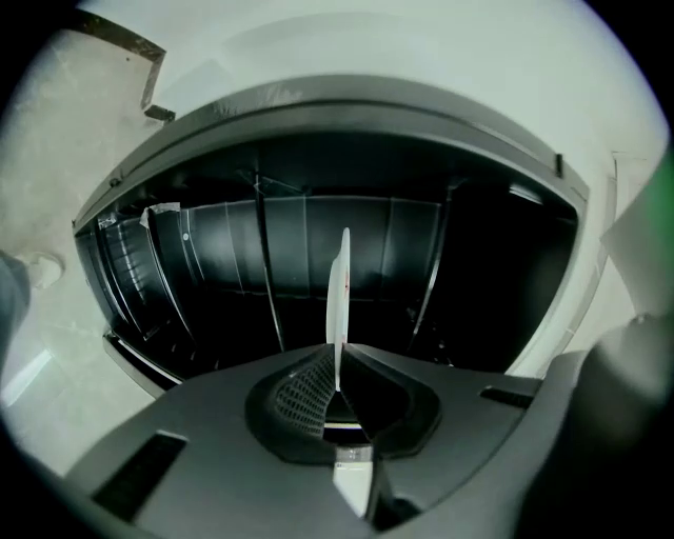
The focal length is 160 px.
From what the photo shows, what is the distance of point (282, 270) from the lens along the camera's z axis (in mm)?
444

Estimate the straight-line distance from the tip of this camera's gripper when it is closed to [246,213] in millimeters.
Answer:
422

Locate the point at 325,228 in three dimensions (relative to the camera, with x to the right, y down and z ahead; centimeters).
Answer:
(-3.0, -10.1, 39.2)

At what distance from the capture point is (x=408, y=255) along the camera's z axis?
0.40 metres

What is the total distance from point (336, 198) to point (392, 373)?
36.8 centimetres

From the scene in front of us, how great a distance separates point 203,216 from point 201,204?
3.6cm

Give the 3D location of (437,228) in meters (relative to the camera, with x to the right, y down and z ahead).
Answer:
(0.261, -0.105, 0.371)

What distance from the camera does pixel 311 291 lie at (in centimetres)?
46.4

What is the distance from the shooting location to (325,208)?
372mm

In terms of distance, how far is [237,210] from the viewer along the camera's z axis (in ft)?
1.24

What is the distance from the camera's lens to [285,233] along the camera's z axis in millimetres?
401

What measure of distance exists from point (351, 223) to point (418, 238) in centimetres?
18.0

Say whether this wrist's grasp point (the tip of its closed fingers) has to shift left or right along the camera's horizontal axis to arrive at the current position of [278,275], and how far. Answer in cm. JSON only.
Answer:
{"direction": "left", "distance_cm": 18.2}

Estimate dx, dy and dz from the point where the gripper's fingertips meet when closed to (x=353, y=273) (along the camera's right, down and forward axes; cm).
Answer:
(3.5, -4.2, 32.6)

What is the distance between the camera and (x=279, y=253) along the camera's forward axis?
1.391ft

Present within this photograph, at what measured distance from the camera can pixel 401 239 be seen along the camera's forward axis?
389 mm

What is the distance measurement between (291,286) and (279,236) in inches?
6.04

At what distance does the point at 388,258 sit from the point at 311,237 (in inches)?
8.27

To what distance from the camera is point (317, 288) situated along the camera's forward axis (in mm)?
460

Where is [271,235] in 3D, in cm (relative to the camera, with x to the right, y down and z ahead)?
(-17.9, -9.1, 40.4)

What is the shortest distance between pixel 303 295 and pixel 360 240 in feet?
0.76
